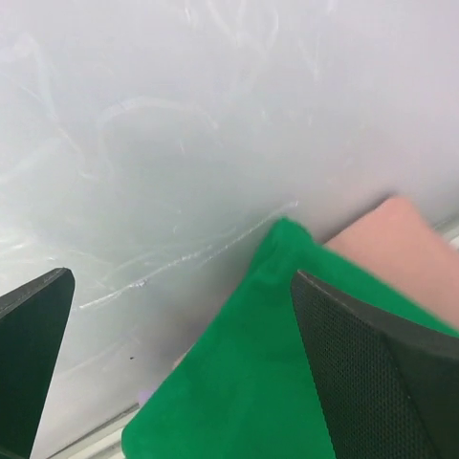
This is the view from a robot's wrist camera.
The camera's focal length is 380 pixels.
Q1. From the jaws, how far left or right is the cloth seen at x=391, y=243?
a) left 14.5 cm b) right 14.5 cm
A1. b

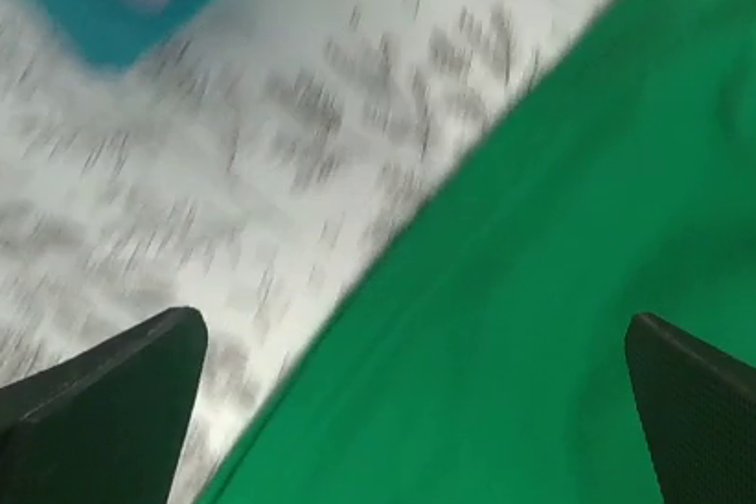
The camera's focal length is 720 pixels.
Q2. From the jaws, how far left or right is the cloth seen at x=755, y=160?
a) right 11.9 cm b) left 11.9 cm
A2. a

